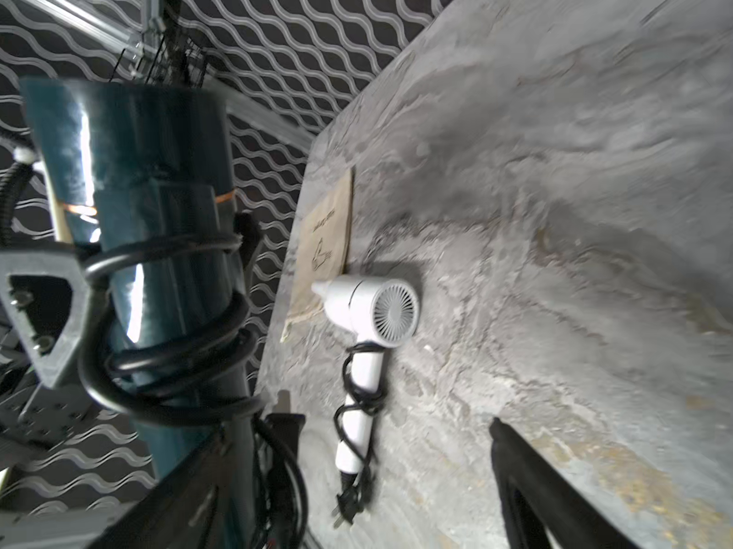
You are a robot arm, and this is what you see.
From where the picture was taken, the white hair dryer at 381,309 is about 0.320 metres away.
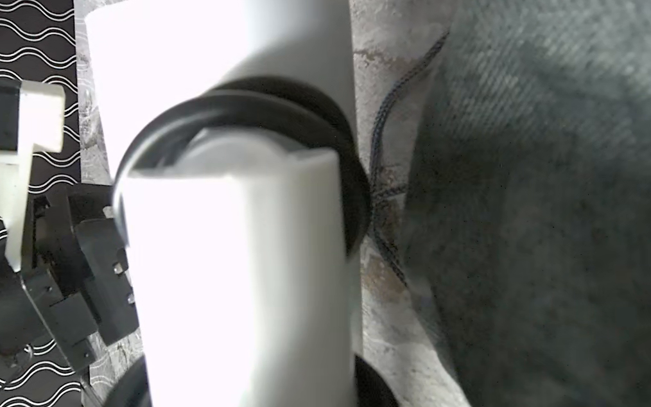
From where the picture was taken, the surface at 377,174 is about 0.175 metres away.
